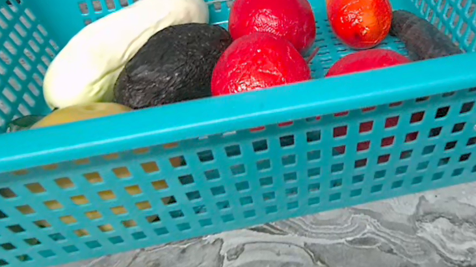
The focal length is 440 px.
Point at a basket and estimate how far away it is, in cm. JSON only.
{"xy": [166, 139], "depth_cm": 13.5}
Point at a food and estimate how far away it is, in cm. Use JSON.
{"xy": [257, 67], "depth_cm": 23.4}
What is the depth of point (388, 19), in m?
0.315
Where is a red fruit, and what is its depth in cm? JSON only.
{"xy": [272, 15], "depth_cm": 28.3}
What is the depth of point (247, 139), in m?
0.162
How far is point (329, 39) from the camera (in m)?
0.350
